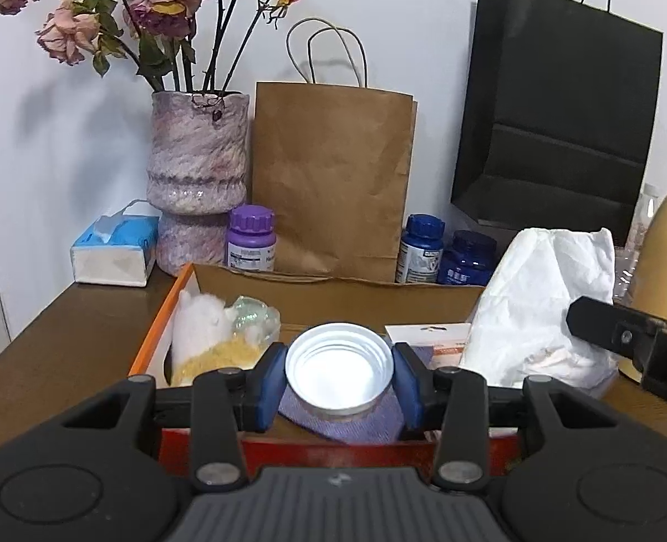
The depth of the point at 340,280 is 423 mm.
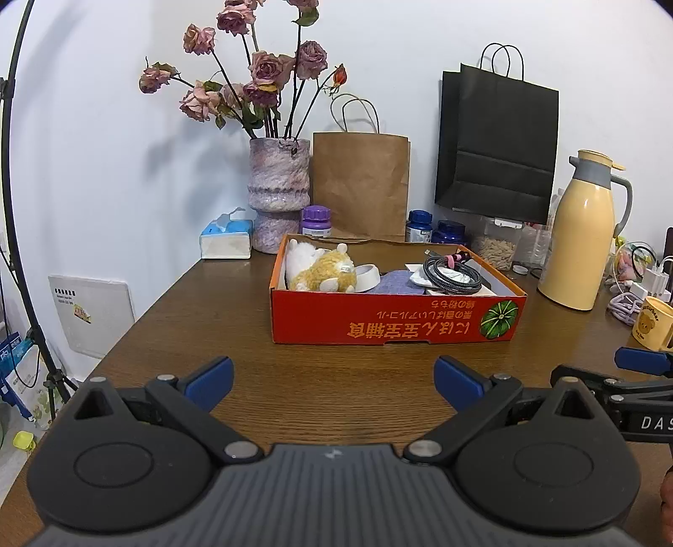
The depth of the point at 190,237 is 747 mm.
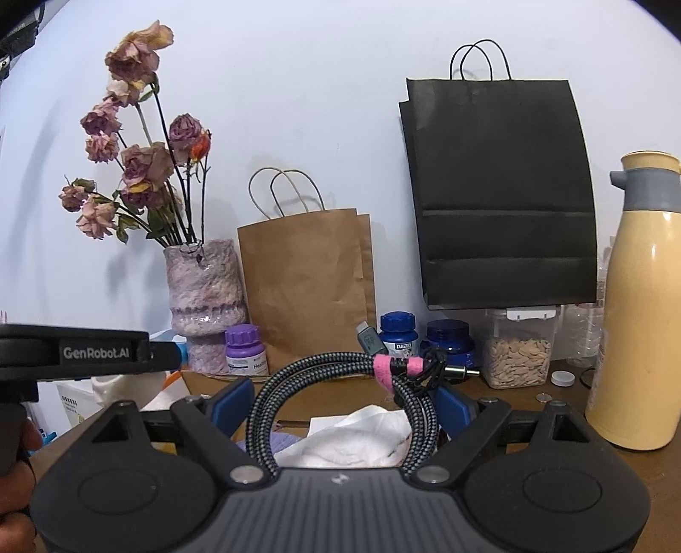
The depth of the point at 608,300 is 249 mm.
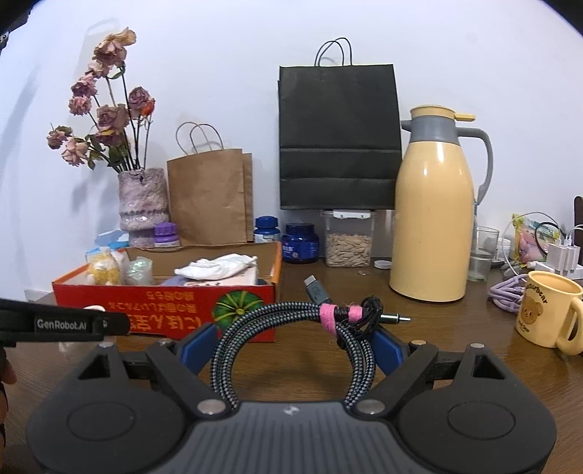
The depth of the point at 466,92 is 517 mm.
